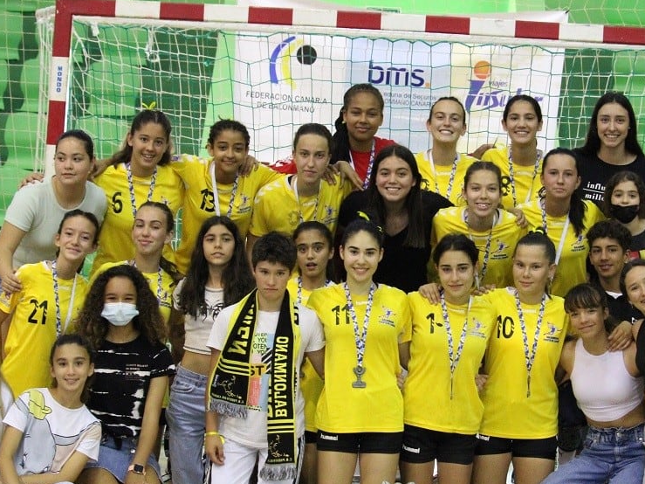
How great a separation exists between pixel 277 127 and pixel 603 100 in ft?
12.0

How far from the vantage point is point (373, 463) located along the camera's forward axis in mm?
4981

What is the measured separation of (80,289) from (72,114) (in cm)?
291

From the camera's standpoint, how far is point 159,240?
534 cm

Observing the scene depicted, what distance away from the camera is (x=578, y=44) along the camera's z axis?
6366 millimetres

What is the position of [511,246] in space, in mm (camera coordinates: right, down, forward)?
(911, 23, 5442)

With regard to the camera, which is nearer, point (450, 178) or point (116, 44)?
point (450, 178)

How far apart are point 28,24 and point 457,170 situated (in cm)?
651

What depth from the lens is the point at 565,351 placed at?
5177mm

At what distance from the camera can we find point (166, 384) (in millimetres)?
5102

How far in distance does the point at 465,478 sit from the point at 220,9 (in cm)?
304

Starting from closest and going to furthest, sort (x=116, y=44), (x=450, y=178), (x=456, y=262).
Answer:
(x=456, y=262)
(x=450, y=178)
(x=116, y=44)

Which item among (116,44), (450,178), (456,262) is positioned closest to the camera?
(456,262)

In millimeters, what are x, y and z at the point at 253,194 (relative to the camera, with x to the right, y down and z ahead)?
(-348, -241, 5822)

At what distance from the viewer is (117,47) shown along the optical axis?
29.6 ft

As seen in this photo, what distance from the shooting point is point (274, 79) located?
29.4 feet

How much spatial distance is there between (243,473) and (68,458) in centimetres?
76

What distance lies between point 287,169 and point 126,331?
146 centimetres

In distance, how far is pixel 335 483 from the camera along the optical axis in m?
5.00

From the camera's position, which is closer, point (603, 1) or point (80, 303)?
point (80, 303)

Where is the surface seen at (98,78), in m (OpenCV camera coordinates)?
(-1.66, -1.21, 8.60)

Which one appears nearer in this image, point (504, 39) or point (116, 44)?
point (504, 39)

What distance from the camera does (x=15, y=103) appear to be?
35.6 ft
